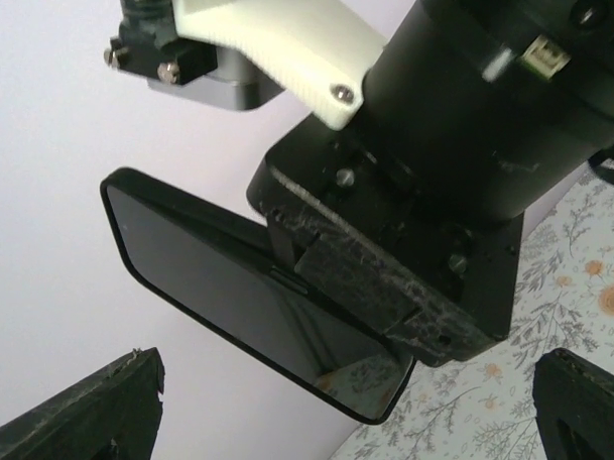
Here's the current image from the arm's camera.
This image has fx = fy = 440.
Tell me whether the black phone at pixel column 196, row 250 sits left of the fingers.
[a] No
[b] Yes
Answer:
[b] Yes
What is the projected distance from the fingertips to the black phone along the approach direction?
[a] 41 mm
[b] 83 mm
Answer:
[b] 83 mm
